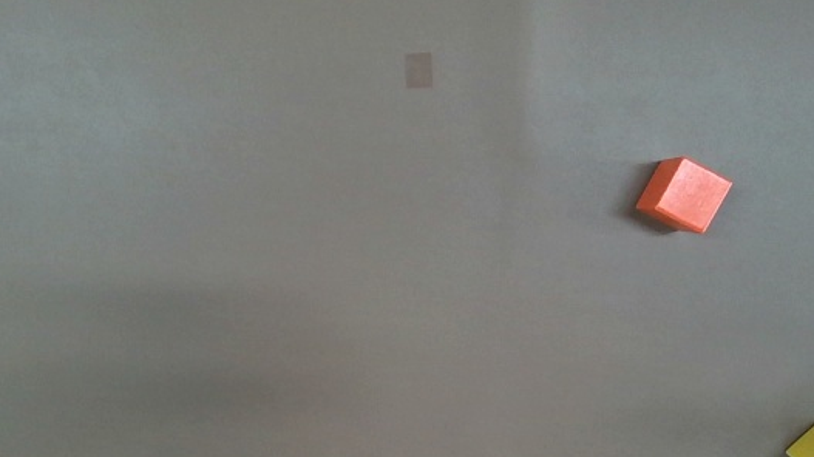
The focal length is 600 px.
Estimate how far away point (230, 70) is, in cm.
53.8
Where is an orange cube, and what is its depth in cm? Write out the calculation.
Location: (685, 192)
Edges: (652, 178), (716, 212)
Size in the image = √((716 − 652)² + (212 − 178)²) = 72 px
Actual size ≈ 6.1 cm
Distance = focal length × actual size / size in the image = 600 × 6.1 / 72 = 50.8 cm
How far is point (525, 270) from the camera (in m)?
0.565
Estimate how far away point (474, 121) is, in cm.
54.1
